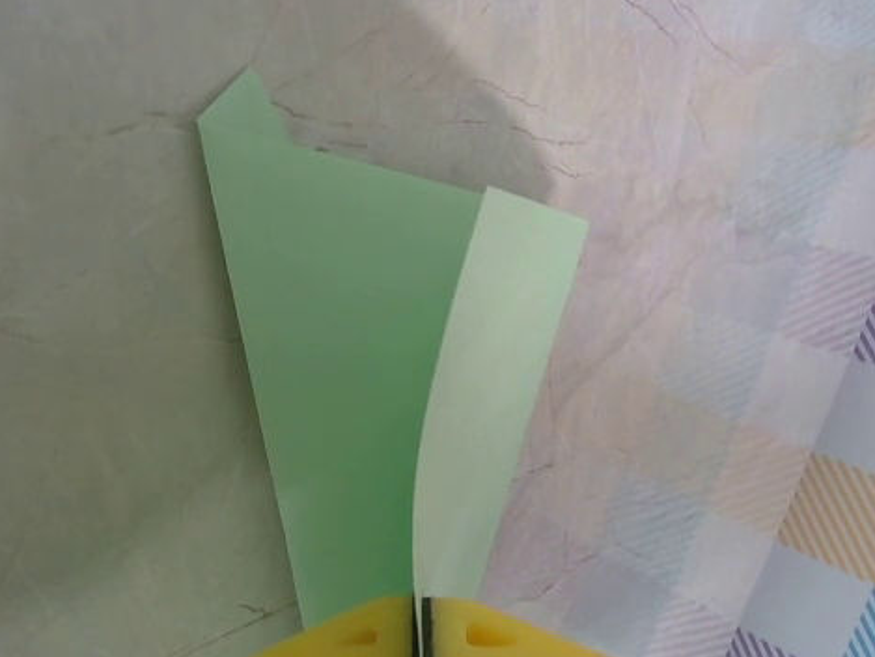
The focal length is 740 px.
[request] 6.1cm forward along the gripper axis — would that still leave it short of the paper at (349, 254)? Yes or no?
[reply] no
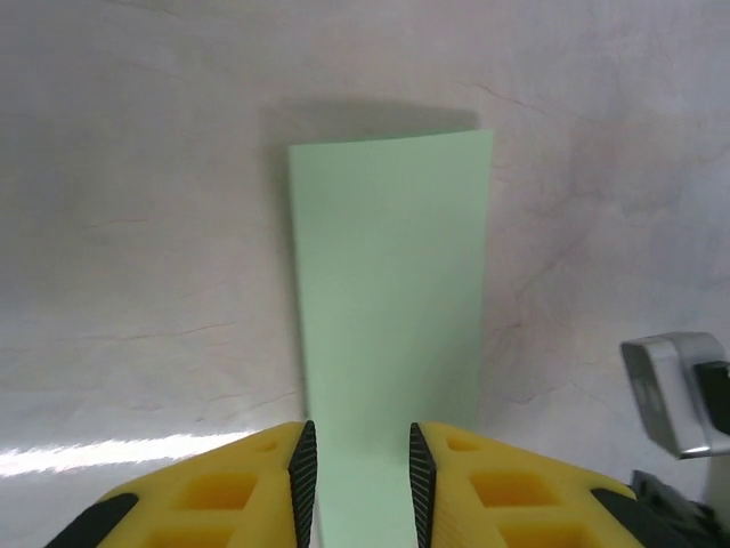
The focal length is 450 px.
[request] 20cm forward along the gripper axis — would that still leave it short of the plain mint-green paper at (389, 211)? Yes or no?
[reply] no
